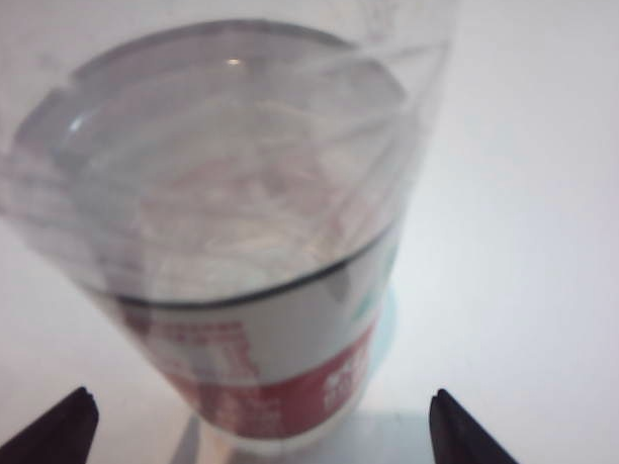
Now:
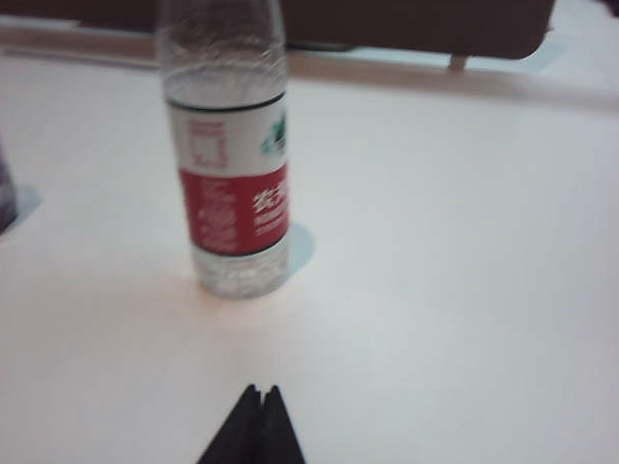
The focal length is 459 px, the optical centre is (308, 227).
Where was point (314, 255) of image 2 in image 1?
[400, 327]
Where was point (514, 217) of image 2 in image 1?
out of view
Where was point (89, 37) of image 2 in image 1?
out of view
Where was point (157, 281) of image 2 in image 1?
[136, 422]
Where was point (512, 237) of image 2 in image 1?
out of view
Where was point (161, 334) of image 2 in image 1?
out of view
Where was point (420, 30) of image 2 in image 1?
out of view
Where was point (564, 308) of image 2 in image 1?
out of view
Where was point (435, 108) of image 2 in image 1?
out of view
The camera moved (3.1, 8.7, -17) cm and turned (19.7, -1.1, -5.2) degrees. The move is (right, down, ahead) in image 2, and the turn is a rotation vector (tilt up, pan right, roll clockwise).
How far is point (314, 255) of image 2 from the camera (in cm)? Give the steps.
In image 1: (400, 327)
Lens distortion: small
Without the rotation = (400, 327) rotated by (-19.7, 1.1, 5.2) degrees = (405, 525)
Disparity in y = 525 − 255 = 270 px
Pixels from centre = 525 − 227 = 298 px
Depth = (focal length × move down − pixels from centre × move ahead) ÷ disparity = (459 × 8.7 − 298 × (-17)) ÷ 270 = (3993.3 − (-5066)) ÷ 270 = 9059.3 ÷ 270 = 33.6 cm
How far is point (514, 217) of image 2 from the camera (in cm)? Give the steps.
In image 1: out of view, so can't triangulate
Depth ≈ 37.3 cm
